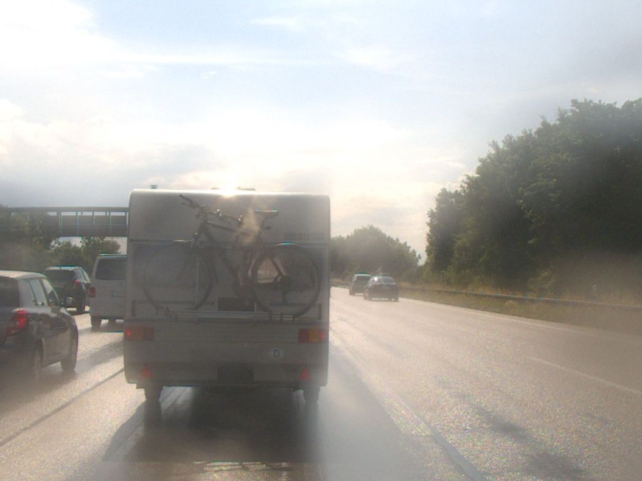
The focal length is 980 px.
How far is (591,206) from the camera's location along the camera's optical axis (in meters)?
41.3

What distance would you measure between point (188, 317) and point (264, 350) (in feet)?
2.85

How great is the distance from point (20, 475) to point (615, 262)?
122ft

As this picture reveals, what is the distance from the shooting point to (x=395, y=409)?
11206mm

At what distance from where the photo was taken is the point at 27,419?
10007 millimetres

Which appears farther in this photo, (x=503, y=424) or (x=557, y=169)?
(x=557, y=169)

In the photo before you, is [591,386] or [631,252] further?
[631,252]

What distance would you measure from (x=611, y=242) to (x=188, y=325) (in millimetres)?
34114

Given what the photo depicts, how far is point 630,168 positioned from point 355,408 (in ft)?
111

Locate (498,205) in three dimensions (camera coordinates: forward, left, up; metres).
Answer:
(59.98, -10.79, 2.01)

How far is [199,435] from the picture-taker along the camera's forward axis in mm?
9701

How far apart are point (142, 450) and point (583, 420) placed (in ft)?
16.0

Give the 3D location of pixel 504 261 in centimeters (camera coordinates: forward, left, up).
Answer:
(5886, -1096, -118)

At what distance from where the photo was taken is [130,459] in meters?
8.04

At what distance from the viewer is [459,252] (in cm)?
7434

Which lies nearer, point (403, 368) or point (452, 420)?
point (452, 420)

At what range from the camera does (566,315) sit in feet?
116

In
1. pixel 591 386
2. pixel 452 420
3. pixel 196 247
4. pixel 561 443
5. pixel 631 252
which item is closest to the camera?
pixel 561 443

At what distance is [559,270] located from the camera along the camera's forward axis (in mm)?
47555

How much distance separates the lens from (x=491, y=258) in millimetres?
70646

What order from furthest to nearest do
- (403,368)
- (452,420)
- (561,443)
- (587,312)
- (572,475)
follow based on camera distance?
1. (587,312)
2. (403,368)
3. (452,420)
4. (561,443)
5. (572,475)

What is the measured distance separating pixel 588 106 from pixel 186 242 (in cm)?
3682

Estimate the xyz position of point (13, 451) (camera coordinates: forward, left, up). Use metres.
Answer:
(8.35, 2.65, -1.73)
